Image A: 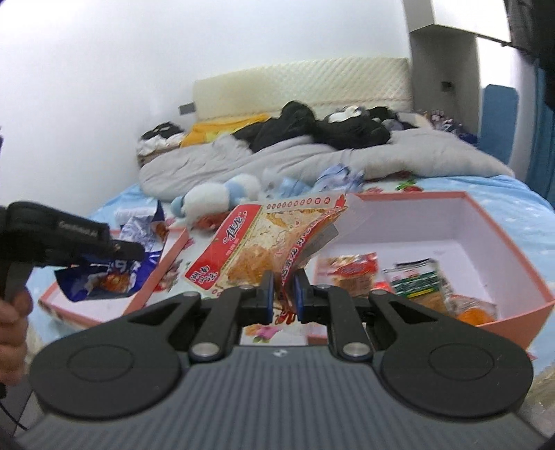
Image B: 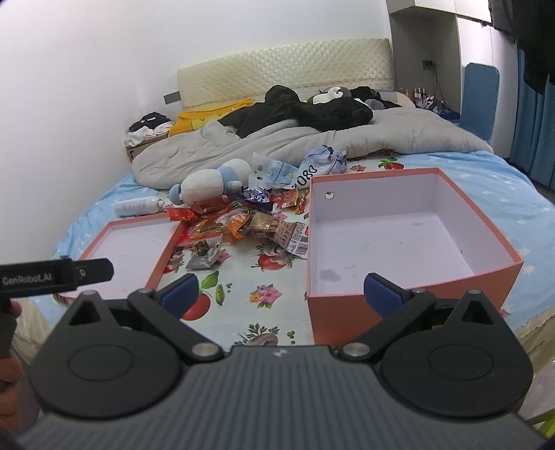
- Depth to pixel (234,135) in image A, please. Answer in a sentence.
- The range from the camera to pixel (234,135) in image A is 1393mm.
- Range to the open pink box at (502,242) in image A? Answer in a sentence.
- The open pink box at (502,242) in image A sits 293mm from the camera.
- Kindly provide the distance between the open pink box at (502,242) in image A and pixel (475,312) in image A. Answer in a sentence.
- Measured point to point, the open pink box at (502,242) in image A and pixel (475,312) in image A are 130mm apart.
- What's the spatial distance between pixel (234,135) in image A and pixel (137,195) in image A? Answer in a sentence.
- The 3D distance between pixel (234,135) in image A and pixel (137,195) in image A comes to 639mm.
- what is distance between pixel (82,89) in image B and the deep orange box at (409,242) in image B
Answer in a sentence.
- The segment joining pixel (82,89) in image B and the deep orange box at (409,242) in image B has a length of 2111mm.
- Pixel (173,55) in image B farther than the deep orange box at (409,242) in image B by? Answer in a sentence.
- Pixel (173,55) in image B is farther from the camera than the deep orange box at (409,242) in image B by 1345mm.
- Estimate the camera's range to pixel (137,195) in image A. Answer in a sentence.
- Pixel (137,195) in image A sits 1042mm from the camera.
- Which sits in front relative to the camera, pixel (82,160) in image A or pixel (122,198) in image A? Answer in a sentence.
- Checking pixel (82,160) in image A against pixel (122,198) in image A, the one with less depth is pixel (122,198) in image A.
